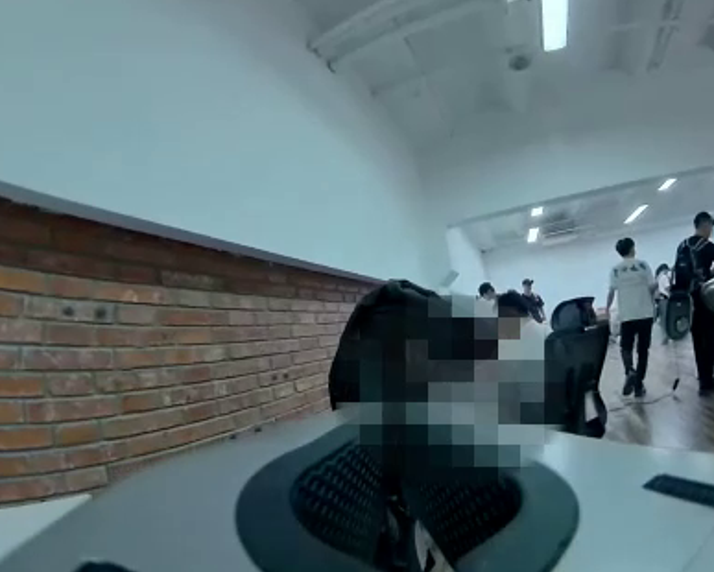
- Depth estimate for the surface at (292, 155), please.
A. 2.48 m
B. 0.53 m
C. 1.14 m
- C
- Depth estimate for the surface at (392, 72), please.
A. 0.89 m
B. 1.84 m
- B
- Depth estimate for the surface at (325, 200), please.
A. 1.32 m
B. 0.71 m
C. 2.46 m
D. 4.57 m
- A
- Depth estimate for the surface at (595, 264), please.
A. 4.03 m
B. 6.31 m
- A
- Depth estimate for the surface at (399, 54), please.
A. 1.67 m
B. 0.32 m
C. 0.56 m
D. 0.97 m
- A
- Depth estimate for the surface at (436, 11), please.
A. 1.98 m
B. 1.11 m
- B
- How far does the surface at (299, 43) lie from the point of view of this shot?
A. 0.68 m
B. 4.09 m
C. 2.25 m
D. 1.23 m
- D
